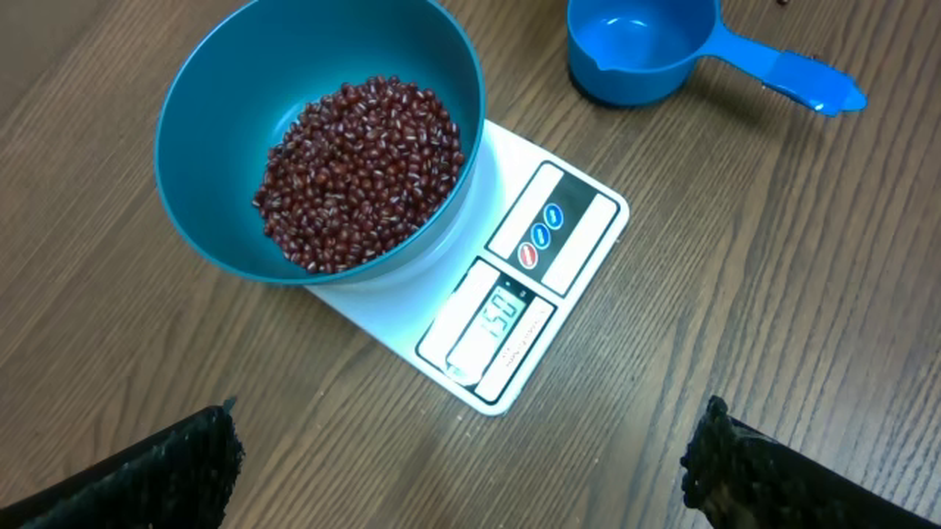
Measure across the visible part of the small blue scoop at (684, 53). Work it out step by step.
Physical size ≈ 13.2 cm
Edge pixels: (569, 48), (813, 59)
Size in pixels = √((813 - 569)² + (59 - 48)²) = 244 px
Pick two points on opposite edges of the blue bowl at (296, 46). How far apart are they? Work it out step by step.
Physical size ≈ 16.3 cm
Edge pixels: (156, 142), (480, 142)
Size in pixels = 480 - 156 = 324 px
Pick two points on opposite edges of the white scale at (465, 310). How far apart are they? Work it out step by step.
Physical size ≈ 15.1 cm
Edge pixels: (401, 358), (545, 151)
Size in pixels = √((545 - 401)² + (358 - 151)²) = 252 px
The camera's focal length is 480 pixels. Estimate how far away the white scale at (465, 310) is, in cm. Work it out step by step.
Distance = focal length × physical size / size in pixels = 480 × 15.1 / 252 = 28.8 cm
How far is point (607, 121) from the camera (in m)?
0.317
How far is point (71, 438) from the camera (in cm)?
31.1
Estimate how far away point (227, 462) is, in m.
0.092
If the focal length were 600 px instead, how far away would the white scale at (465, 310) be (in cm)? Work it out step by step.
Distance = focal length × physical size / size in pixels = 600 × 15.1 / 252 = 36.0 cm
